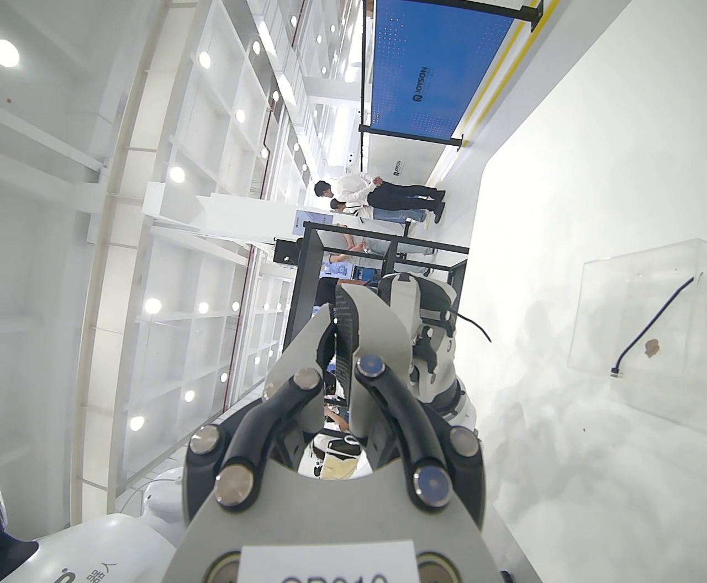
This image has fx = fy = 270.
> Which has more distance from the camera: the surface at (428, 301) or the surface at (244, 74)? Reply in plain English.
The surface at (244, 74) is further.
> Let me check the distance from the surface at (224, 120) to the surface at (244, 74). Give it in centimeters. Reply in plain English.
Around 112 cm.
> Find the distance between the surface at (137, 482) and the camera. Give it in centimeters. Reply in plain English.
It's 434 cm away.
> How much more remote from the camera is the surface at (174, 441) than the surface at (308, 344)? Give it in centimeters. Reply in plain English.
My estimate is 523 cm.
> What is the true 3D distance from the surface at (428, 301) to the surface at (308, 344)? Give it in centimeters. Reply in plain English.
About 18 cm, straight-line.
